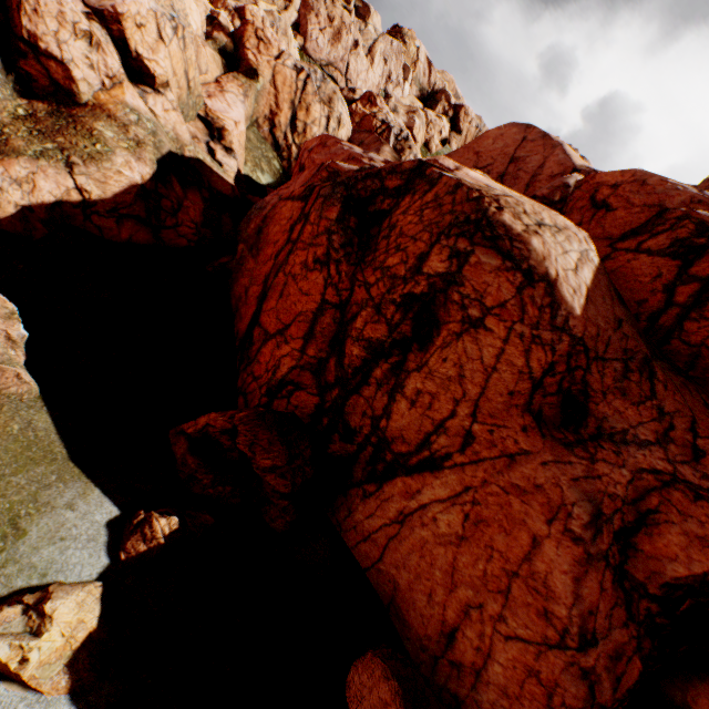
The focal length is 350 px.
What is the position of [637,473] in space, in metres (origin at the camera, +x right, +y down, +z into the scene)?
(8.39, 3.53, 10.51)

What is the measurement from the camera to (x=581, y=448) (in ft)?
35.4

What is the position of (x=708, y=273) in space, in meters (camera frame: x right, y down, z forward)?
(13.72, -3.16, 13.74)

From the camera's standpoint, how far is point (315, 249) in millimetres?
13047

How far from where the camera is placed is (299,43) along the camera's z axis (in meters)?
38.9

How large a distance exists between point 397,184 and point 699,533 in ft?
47.3

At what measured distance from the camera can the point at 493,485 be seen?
10.8 meters

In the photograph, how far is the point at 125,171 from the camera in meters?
15.8

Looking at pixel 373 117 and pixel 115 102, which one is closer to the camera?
pixel 115 102

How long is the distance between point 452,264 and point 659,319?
10319 millimetres

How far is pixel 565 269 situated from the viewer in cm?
1098

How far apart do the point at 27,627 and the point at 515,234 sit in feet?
48.8

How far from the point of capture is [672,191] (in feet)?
54.0

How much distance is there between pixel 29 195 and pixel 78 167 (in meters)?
2.18

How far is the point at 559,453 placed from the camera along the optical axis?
10.7 meters

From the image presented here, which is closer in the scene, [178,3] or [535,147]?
[178,3]

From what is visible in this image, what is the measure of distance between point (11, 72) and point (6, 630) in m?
20.2

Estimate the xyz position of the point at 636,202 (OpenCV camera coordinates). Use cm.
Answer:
(1364, -737, 1716)

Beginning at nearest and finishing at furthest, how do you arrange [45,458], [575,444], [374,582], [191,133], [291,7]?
[45,458], [575,444], [374,582], [191,133], [291,7]

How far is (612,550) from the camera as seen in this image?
1009 centimetres

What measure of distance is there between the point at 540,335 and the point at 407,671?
9.55 metres

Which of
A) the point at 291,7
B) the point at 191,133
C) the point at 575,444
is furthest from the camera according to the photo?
the point at 291,7

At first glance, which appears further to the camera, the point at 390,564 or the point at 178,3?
the point at 178,3
